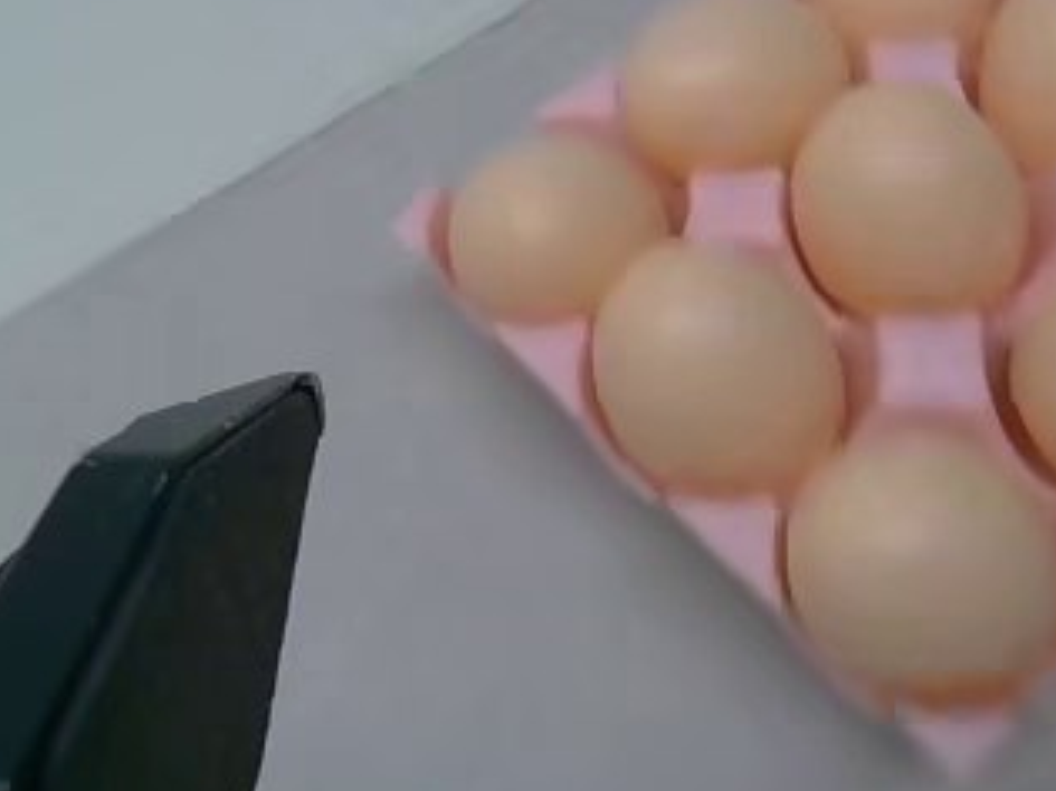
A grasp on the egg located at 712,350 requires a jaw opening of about 3.8 cm.
